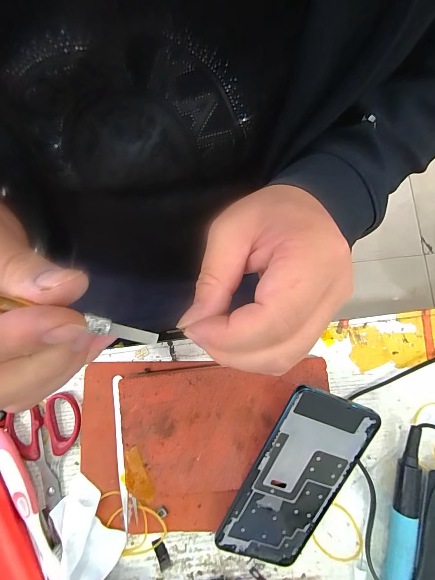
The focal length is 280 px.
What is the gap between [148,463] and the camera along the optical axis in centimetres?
22.8

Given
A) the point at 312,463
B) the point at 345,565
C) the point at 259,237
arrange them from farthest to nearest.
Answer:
the point at 345,565 → the point at 312,463 → the point at 259,237

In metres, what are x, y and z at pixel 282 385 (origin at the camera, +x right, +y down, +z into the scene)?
(0.055, 0.081, 0.236)

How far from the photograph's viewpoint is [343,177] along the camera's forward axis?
0.650 ft

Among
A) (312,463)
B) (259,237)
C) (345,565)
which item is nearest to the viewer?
(259,237)

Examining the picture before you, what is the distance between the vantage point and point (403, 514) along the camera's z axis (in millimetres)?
235

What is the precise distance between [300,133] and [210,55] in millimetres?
74

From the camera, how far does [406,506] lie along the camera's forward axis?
237 mm

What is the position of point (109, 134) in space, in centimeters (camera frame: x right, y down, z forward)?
(-8.0, -11.4, 20.6)

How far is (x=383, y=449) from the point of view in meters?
0.260

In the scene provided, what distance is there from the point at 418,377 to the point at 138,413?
260 millimetres

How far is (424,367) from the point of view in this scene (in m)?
0.269

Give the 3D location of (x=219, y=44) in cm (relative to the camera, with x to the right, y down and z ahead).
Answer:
(0.1, -14.3, 16.3)

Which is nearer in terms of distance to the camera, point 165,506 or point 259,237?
point 259,237

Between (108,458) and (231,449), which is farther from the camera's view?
(108,458)

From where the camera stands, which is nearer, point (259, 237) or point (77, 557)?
point (259, 237)

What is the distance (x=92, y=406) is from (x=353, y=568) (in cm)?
27.3

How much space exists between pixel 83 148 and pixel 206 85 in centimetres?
10.5

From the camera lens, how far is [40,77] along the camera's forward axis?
161 millimetres

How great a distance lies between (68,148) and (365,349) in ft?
1.017

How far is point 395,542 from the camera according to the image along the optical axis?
23.6cm

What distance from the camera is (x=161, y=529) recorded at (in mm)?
246

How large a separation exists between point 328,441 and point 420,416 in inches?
4.45
